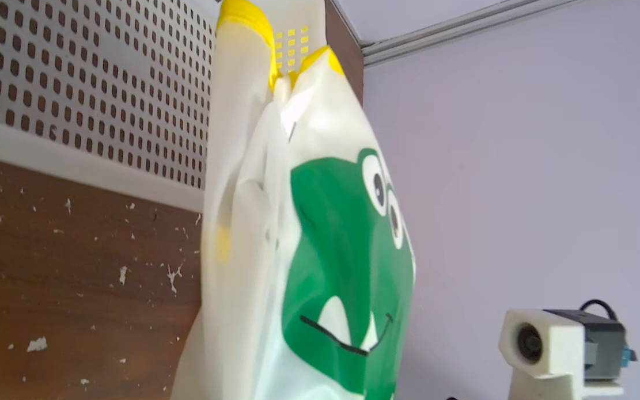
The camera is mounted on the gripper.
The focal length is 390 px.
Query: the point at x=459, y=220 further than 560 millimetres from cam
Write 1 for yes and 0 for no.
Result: 1
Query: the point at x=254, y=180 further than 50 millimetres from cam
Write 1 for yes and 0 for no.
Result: 1
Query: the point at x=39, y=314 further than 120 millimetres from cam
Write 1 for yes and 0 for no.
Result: 1
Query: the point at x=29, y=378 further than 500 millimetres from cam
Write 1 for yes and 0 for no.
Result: 0
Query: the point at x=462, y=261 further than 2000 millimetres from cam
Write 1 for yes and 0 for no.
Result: 0
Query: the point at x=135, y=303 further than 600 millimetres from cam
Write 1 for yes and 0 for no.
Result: 0
